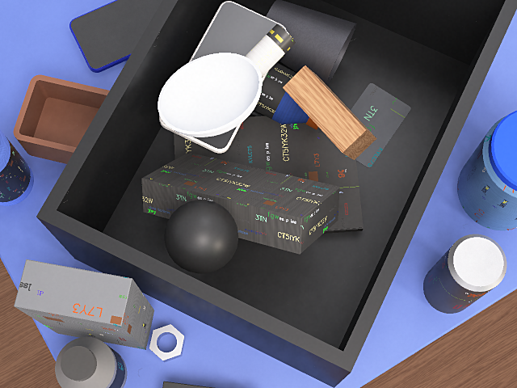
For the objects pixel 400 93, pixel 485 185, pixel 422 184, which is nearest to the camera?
pixel 422 184

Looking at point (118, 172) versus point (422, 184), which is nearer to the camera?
point (422, 184)

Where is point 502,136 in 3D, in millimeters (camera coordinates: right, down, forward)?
(226, -54, 824)

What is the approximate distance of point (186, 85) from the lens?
863 mm

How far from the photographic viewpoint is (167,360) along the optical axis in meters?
0.894

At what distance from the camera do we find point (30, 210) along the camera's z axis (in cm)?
94.8

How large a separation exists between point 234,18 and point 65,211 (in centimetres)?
26.2

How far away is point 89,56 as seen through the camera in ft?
3.248

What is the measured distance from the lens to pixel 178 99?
0.857m

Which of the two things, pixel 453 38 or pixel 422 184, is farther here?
pixel 453 38

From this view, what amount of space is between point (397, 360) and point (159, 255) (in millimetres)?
268

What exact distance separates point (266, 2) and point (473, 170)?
1.032ft

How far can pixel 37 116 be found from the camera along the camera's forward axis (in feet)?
3.170

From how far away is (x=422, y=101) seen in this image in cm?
98.0

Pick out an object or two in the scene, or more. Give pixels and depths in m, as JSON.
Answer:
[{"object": "battery", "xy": [271, 48], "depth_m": 0.851}, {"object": "box", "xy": [86, 304], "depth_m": 0.746}]

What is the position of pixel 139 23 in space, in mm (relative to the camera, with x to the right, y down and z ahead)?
(-134, -193, 1002)

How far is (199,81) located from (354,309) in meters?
0.281

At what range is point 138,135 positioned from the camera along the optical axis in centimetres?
90.4
